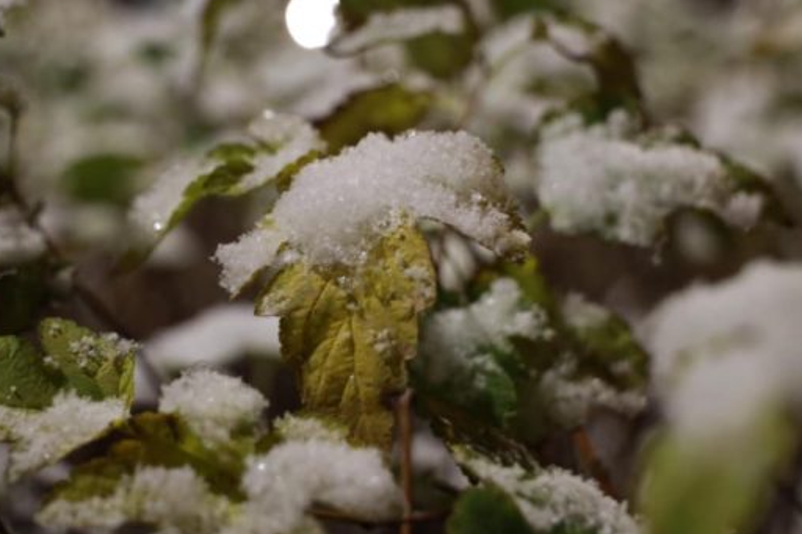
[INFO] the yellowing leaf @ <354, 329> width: 4.2 cm
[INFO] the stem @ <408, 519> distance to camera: 27.7 cm
